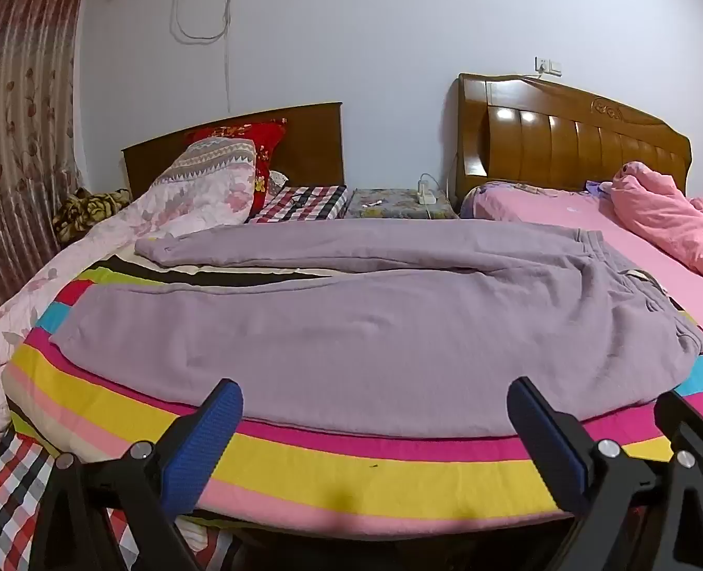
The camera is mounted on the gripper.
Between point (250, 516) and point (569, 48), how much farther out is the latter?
Relative to the camera, point (569, 48) is deeper than point (250, 516) by 38.4 inches.
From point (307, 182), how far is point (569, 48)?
As the crow flies, point (307, 182) to point (569, 48) is 69.5 inches.
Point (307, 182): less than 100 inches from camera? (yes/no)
yes
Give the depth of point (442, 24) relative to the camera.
The camera sees point (442, 24) at a depth of 48.5 inches.
